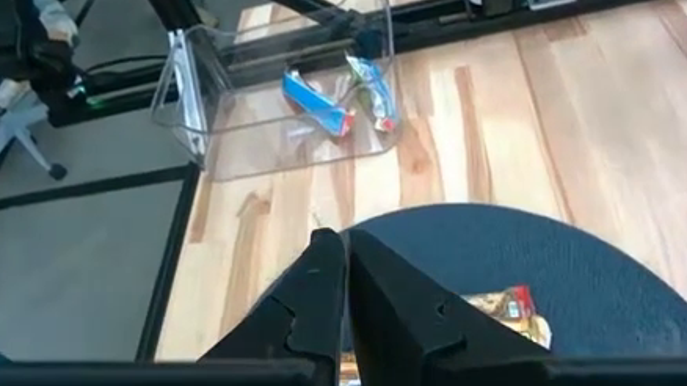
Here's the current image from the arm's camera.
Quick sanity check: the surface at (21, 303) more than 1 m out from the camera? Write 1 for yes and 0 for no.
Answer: 1
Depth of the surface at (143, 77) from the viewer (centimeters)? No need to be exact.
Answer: 73 cm
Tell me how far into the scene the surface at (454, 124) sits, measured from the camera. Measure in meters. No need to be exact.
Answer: 0.54 m
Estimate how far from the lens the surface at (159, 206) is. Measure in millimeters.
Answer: 1771 mm
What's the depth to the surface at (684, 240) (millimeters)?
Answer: 409 mm
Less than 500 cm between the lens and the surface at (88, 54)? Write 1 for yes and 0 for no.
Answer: 1
